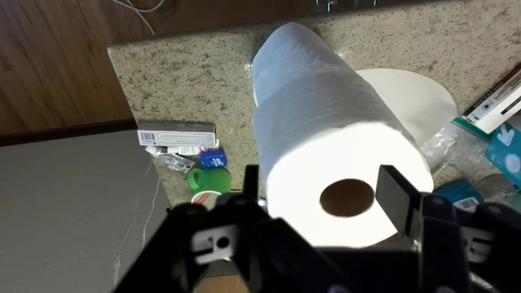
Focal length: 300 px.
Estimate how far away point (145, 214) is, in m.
0.900
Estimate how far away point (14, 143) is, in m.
1.500
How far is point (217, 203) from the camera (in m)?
0.126
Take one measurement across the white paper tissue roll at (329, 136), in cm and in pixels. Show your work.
Real span ≈ 13.0 cm
Endpoints: (267, 203), (374, 90)
Span in the image = √((374 − 267)² + (203 − 90)²) = 156 px
